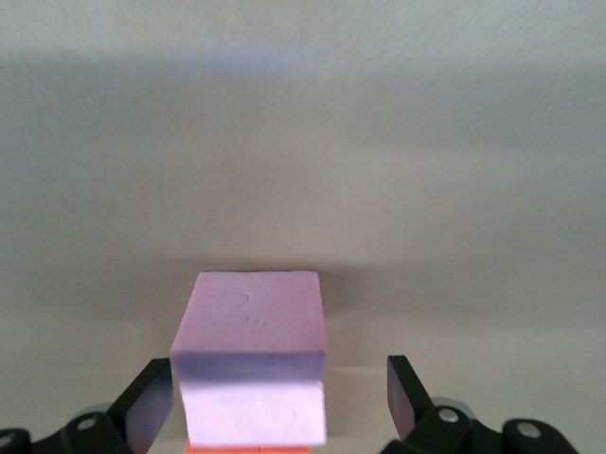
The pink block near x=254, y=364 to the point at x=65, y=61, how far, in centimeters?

14.3cm

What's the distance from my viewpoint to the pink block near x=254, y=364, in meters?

0.139m

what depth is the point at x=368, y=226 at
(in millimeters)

185mm

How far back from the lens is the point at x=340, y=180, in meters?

0.174m

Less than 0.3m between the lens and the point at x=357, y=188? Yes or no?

yes

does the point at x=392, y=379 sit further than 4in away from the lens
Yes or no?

yes

